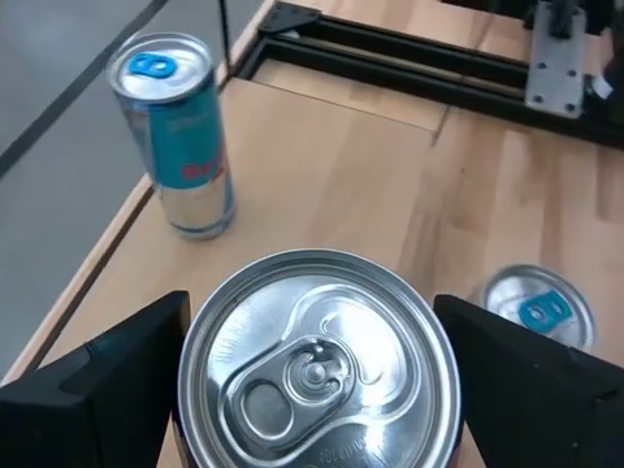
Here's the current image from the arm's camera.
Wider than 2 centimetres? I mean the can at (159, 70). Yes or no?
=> yes
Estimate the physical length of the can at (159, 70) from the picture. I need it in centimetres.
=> 13.3 centimetres
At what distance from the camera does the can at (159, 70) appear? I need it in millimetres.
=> 209 millimetres
